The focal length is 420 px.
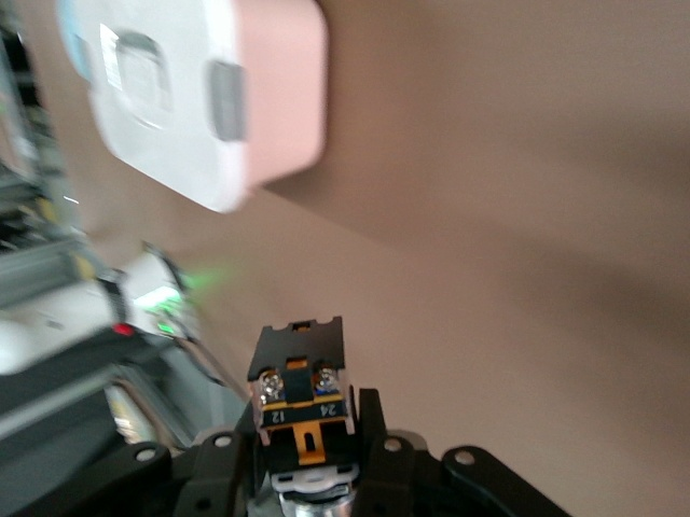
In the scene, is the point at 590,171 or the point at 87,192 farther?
the point at 87,192

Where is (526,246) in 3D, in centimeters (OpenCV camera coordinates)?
(16.2, -1.3, 37.8)

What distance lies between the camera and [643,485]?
374mm

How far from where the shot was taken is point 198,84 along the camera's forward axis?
37.4cm

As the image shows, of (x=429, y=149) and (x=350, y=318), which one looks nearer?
(x=429, y=149)

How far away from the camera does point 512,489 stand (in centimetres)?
9.7

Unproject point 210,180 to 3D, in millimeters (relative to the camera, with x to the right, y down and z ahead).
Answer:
(-138, -81, 420)

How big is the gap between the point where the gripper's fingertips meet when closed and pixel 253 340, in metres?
0.68

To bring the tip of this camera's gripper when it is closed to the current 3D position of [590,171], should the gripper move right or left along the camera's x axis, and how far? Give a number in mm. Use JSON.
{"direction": "right", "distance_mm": 200}

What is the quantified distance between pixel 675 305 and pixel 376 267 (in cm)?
29.5

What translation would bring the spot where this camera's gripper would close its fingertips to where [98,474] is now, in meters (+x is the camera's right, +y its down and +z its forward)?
(-0.051, -0.006, -0.061)

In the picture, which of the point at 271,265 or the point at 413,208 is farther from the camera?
the point at 271,265

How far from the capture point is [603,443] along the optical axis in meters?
0.39

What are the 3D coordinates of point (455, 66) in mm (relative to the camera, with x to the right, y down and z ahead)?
(96, -173, 369)

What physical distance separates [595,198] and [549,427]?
238 mm

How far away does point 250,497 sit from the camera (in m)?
0.12

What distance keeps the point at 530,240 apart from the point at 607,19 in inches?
6.83

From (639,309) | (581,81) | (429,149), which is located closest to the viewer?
(581,81)

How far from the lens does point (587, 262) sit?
0.35 meters

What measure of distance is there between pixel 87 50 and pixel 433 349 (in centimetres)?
57.4

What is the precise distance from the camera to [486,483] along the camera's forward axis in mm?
99

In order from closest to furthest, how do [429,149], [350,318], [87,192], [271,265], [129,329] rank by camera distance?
1. [429,149]
2. [350,318]
3. [271,265]
4. [129,329]
5. [87,192]

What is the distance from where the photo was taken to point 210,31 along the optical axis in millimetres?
335

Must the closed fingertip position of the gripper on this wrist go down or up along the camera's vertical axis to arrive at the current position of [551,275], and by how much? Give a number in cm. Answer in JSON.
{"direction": "up", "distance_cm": 4.6}

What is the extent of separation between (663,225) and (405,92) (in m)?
0.25

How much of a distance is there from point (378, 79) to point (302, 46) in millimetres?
83

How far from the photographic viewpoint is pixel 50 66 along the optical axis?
1.11m
